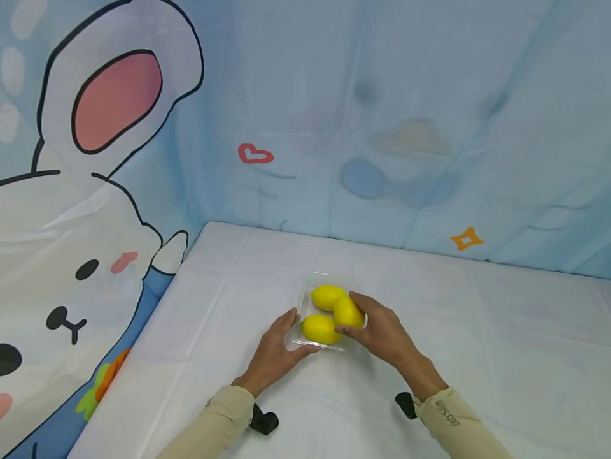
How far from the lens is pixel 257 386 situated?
0.478m

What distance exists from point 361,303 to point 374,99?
0.369 meters

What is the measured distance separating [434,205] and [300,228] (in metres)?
0.318

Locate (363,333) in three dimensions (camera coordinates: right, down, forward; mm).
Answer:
(92, 187, 511)

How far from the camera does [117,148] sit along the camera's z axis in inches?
17.60

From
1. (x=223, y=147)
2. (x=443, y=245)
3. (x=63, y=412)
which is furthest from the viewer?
(x=443, y=245)

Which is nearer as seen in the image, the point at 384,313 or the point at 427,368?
the point at 427,368

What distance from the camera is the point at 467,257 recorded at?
0.781 meters

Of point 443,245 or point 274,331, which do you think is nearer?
point 274,331

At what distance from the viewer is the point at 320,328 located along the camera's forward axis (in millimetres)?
579

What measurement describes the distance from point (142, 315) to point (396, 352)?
479 mm

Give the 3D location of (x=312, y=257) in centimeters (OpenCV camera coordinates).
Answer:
(1.7, 7.6, 77.1)

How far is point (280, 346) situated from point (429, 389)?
231mm

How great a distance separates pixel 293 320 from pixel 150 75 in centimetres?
50.1

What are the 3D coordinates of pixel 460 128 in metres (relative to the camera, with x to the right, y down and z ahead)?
(0.234, -0.169, 0.488)

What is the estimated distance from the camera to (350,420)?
51.8 cm

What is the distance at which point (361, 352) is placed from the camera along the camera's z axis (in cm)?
60.1

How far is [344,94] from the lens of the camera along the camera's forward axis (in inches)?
19.50

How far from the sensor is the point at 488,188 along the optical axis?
1.909 feet

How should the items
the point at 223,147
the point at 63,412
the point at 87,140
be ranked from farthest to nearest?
the point at 223,147
the point at 63,412
the point at 87,140

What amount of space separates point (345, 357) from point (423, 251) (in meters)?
0.355

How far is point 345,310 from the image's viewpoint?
564 mm

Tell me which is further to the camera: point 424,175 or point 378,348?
point 424,175
